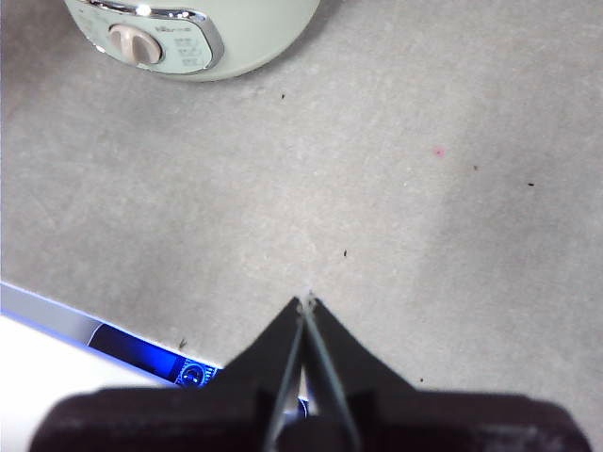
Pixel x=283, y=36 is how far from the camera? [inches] Maybe 15 in.
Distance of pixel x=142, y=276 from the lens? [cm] It's about 39 cm away.
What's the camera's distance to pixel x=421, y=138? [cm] Depth: 41 cm.
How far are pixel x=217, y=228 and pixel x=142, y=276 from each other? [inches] Around 3 in.
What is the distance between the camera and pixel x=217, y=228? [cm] Its depth is about 40 cm.
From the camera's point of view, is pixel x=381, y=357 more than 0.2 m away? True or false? true
